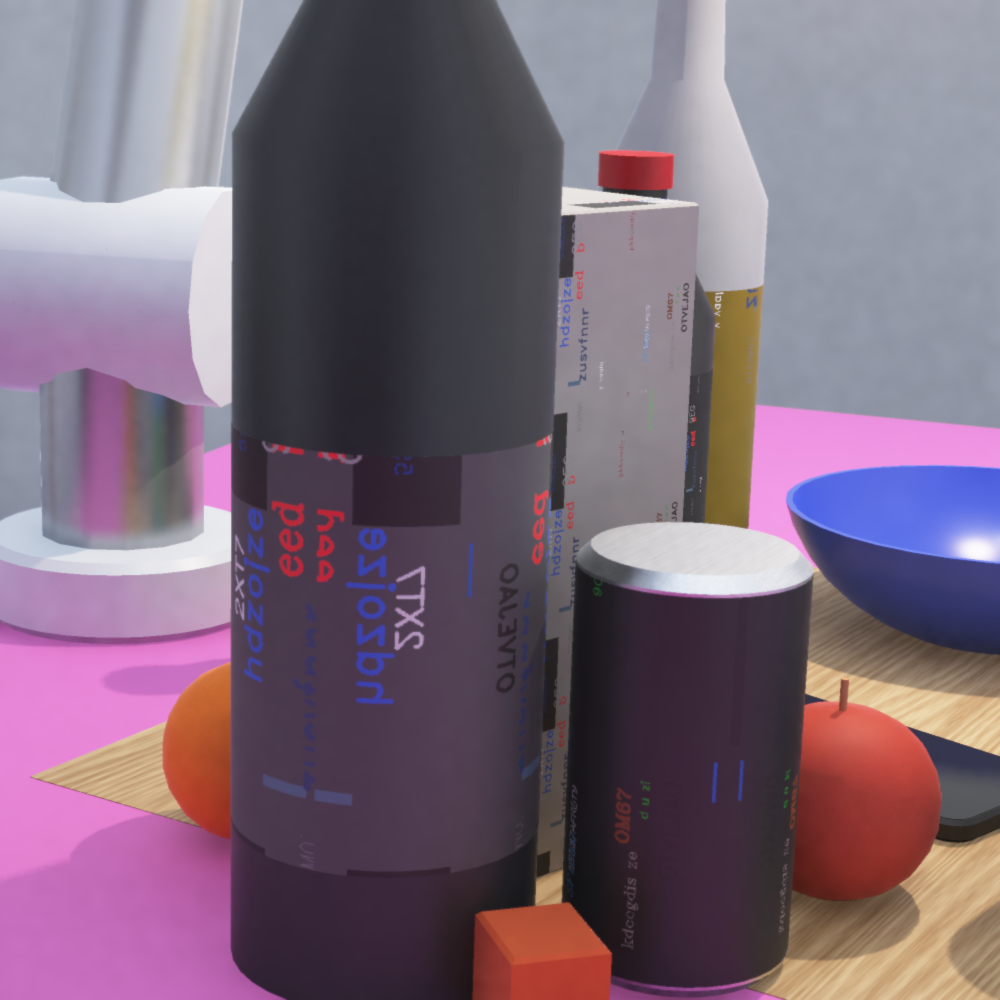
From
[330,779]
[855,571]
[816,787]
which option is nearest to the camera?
[330,779]

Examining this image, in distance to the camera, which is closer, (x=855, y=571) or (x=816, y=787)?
(x=816, y=787)

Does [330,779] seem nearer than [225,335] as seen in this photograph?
Yes

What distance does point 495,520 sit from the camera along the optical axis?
55.3cm

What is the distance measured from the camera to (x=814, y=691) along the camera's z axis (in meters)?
0.856

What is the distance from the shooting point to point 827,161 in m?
3.212

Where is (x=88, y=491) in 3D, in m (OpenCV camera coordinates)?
(-0.174, -0.004, 0.897)

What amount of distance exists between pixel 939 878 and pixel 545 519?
200 mm

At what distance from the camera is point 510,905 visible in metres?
0.588

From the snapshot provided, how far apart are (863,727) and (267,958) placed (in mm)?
192

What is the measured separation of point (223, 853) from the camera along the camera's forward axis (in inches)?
26.72

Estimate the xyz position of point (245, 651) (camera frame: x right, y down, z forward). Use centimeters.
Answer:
(-6.9, 4.1, 57.2)

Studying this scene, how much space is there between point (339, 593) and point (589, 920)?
4.87 inches

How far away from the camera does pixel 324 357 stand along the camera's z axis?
535 millimetres

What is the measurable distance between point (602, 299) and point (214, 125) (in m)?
0.327

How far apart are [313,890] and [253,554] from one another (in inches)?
3.63

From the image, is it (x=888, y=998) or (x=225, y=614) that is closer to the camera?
(x=888, y=998)

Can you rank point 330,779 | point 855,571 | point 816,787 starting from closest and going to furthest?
point 330,779 < point 816,787 < point 855,571

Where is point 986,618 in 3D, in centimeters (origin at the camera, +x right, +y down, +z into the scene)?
(20.0, 4.9, 87.2)

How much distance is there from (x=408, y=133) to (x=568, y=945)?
8.43 inches

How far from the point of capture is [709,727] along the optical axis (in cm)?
56.7

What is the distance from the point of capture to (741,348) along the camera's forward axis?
915mm

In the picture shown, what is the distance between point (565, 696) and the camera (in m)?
0.659
